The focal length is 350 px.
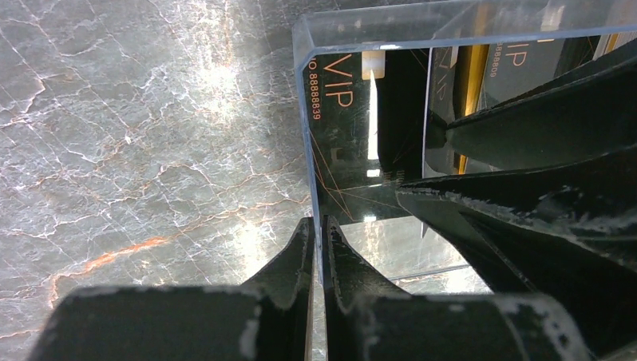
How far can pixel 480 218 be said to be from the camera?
0.103 meters

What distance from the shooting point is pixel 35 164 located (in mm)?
165

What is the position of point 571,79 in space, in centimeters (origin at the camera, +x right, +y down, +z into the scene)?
(7.4, -3.0, 9.9)

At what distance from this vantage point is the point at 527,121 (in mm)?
114

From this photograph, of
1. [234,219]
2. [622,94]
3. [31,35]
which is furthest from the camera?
[234,219]

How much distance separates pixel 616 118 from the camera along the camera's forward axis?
0.093 metres

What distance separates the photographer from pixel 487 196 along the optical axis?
8.7cm

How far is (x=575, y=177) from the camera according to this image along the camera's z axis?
0.067m

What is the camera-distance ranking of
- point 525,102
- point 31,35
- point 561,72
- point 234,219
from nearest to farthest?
point 525,102 < point 31,35 < point 561,72 < point 234,219

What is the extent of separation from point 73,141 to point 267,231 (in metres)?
0.105

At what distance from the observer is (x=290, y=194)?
19.0 cm

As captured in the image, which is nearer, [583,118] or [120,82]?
[583,118]

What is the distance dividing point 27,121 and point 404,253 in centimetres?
21.2

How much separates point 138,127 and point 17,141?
5.4cm

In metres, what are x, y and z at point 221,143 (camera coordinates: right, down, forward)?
(-0.047, -0.018, 0.169)

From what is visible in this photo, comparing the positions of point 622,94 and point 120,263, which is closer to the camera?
point 622,94

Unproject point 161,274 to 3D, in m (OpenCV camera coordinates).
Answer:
(-0.097, 0.058, 0.214)

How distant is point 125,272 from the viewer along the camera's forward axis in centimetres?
21.1

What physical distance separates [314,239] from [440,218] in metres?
0.045

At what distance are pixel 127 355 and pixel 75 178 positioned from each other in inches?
6.95

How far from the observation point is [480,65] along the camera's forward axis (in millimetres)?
150

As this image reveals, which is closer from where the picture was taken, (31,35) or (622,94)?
(622,94)

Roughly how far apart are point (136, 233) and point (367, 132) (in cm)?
14.3
